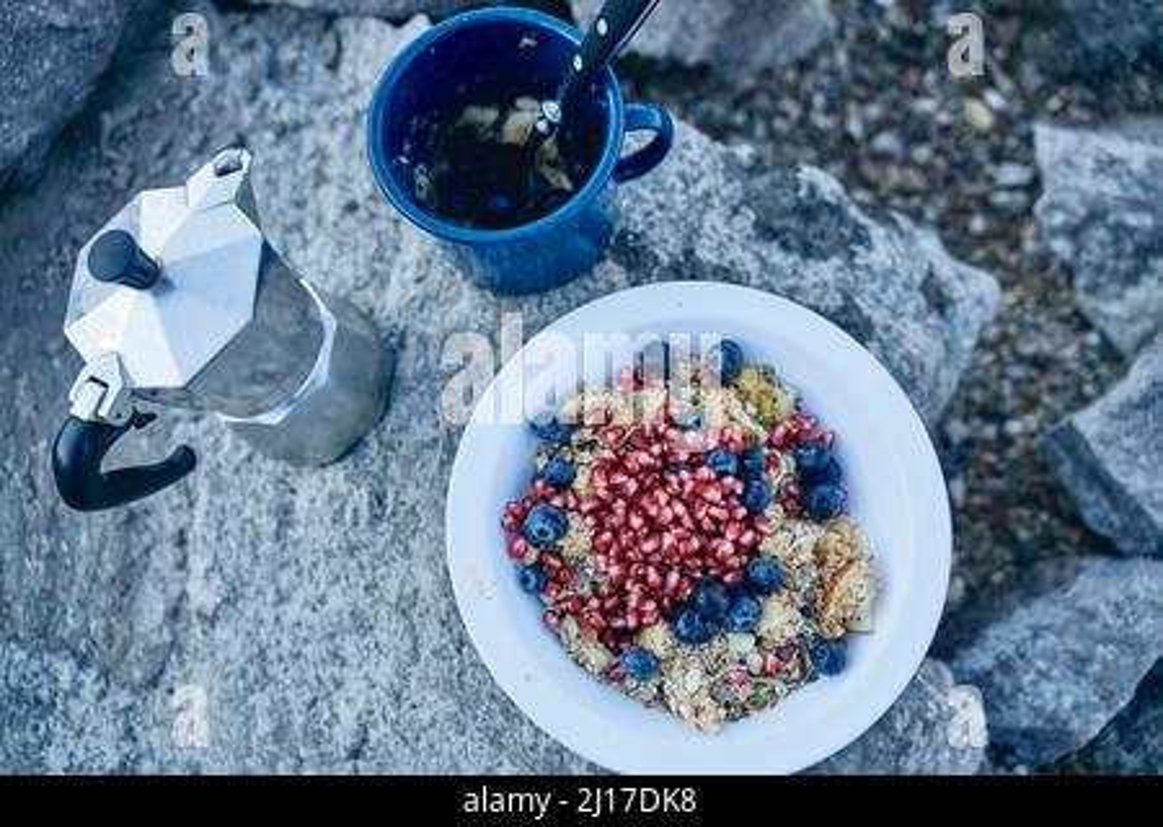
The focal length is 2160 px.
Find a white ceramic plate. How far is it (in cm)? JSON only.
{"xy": [877, 505], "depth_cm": 88.3}
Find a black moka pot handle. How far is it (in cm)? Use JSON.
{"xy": [117, 481], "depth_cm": 83.3}
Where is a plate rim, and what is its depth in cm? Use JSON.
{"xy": [921, 613], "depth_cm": 86.6}
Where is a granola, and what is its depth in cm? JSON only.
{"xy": [693, 538], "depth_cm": 85.8}
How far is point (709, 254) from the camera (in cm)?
96.4
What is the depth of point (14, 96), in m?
0.962
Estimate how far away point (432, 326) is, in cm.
96.5
